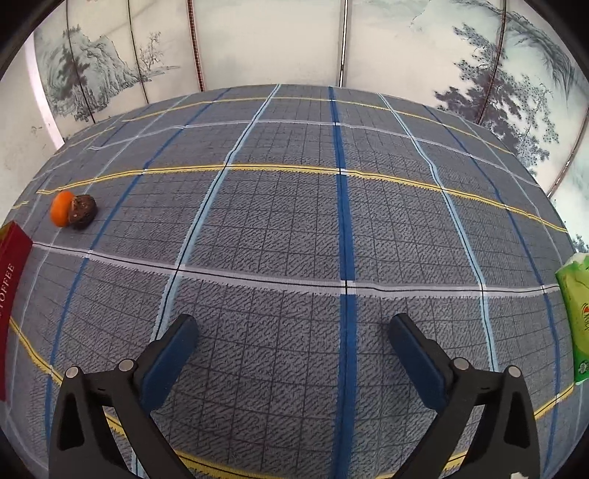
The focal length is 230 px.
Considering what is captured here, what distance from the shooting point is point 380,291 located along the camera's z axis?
0.401 ft

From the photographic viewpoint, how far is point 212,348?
104 mm

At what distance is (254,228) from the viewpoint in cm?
14.9

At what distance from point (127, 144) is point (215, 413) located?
14.48 inches

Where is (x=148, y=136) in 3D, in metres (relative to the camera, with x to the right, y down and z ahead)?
(-0.219, -0.172, 0.257)

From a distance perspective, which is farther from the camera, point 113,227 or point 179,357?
point 113,227

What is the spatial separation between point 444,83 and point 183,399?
860 millimetres

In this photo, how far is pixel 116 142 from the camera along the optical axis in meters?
0.267

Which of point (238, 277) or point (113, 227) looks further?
point (113, 227)

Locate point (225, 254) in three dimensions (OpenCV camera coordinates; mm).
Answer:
(-43, 2, 137)

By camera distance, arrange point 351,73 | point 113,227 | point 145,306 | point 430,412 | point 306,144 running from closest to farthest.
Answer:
point 430,412 → point 145,306 → point 113,227 → point 306,144 → point 351,73

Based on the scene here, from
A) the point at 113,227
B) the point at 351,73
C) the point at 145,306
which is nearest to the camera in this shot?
the point at 145,306

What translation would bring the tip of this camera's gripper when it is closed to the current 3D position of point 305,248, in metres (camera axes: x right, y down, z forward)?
(0.006, -0.038, 0.011)

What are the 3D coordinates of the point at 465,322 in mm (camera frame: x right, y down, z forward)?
(107, 45, 107)

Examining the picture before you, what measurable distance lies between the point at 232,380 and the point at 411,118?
1.318 feet

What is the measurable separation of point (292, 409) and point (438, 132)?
386mm

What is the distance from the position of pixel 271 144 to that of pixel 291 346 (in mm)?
189

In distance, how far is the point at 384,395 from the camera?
0.292ft

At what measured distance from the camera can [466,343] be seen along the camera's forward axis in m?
0.100

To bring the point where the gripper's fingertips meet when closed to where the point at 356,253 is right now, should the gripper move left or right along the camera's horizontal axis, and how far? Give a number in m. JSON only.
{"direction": "right", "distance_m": 0.037}

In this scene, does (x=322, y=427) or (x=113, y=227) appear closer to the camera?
(x=322, y=427)

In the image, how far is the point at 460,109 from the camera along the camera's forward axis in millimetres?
471

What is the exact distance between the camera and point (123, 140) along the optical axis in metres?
0.264

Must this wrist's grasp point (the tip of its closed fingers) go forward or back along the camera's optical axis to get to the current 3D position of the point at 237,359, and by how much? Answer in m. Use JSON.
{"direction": "back", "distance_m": 0.028}

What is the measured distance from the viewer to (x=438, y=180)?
0.614 ft

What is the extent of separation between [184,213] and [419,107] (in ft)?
1.495

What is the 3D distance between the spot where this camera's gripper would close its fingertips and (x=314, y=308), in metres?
0.016
